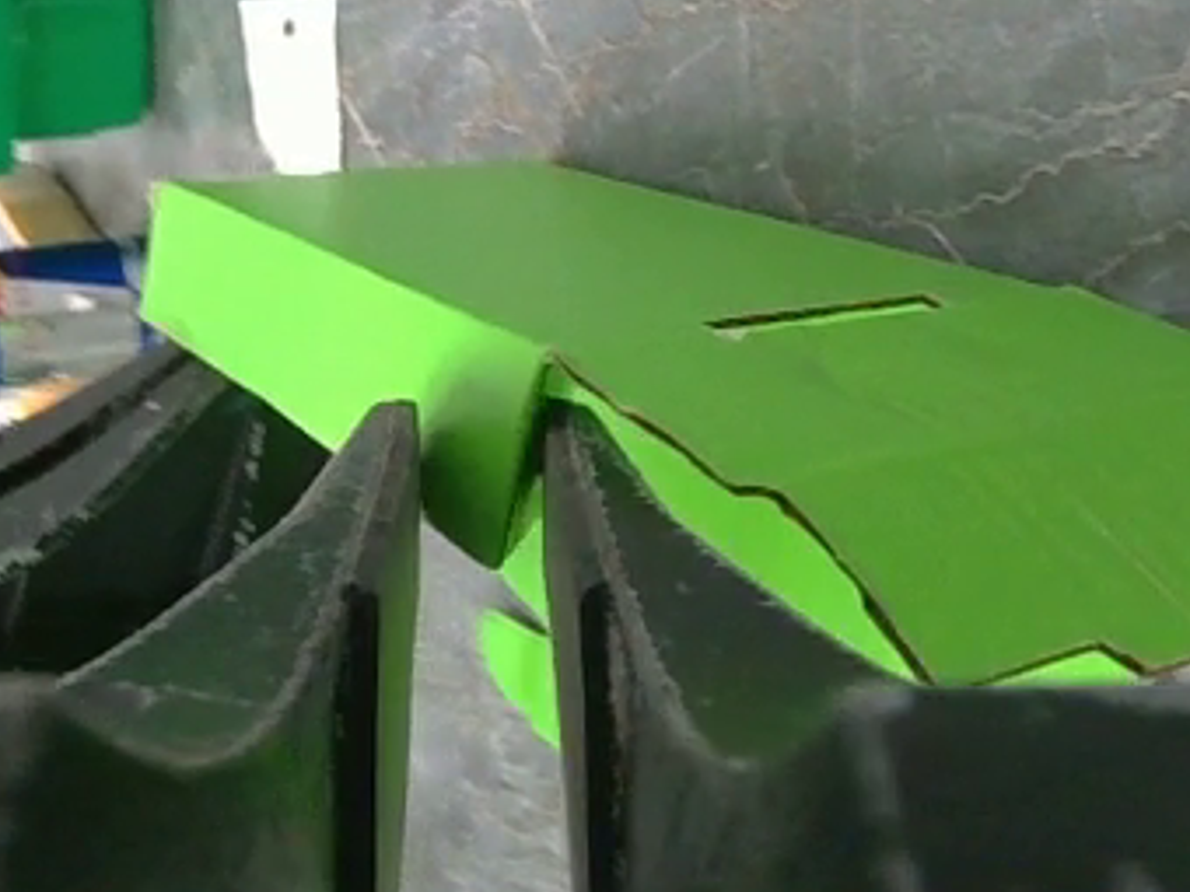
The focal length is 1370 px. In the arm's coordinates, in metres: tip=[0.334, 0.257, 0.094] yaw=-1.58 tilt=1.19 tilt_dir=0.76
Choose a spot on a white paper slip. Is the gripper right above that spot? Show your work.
White paper slip: pixel (288, 36)
Going straight down, the gripper lands at: (477, 435)
Gap right in the image ≈ -0.234 m
Gap up in the image ≈ 0.047 m
Image right, in the arm's axes = (cos(yaw), sin(yaw)) = (cos(-1.58), sin(-1.58)) = (-0.009, -1.000)
Image up, in the arm's axes = (-sin(yaw), cos(yaw)) = (1.000, -0.009)
Move = gap right × image right + gap up × image up = -0.234 × (-0.009, -1.000) + 0.047 × (1.000, -0.009) = (0.049, 0.234) m
Target = tip + move = (0.334, 0.257) + (0.049, 0.234) = (0.383, 0.491) m
Length of the move = √(0.049² + 0.234²) = 0.239 m
Lined up (within 0.02 m)? 0.239 ≥ 0.02, so no
